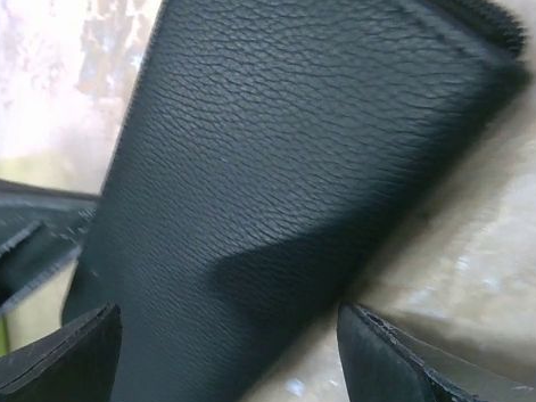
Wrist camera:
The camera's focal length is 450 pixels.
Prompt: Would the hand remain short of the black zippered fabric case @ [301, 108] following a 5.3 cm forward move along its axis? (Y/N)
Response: N

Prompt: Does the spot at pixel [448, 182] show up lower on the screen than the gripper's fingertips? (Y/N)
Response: N

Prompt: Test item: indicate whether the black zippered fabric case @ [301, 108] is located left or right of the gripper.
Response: Right

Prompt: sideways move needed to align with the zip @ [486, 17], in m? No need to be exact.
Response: Right: 0.05 m

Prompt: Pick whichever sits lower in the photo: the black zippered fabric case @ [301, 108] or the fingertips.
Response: The fingertips

